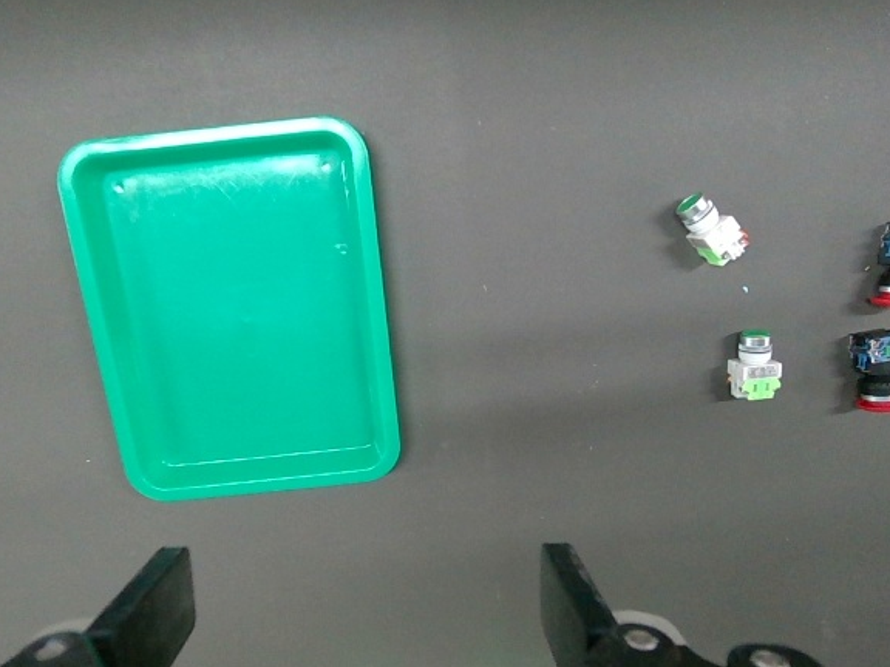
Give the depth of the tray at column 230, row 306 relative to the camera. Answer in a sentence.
It's roughly 55.9 cm from the lens.
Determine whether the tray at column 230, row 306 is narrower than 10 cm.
No
